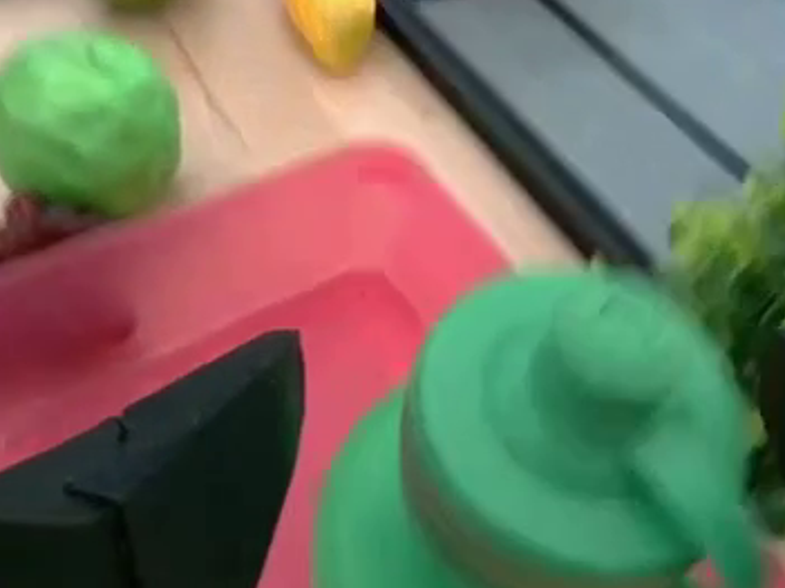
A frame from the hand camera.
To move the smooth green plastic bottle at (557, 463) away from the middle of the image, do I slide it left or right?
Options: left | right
right
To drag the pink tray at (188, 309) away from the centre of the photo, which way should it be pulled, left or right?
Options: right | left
left
